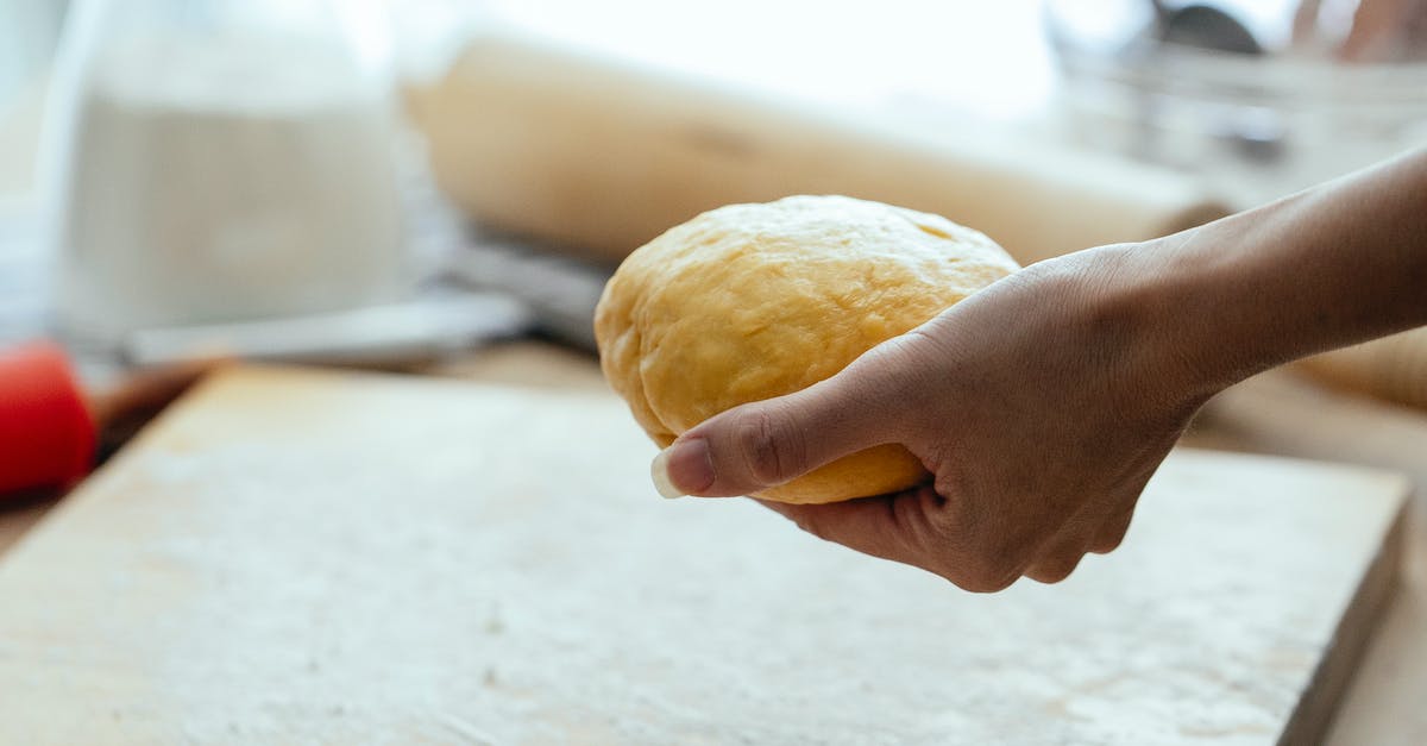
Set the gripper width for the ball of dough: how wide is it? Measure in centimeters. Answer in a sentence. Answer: I'd estimate 9.2 cm.
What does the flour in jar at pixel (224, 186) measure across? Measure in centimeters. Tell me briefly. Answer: The flour in jar at pixel (224, 186): about 11.4 cm.
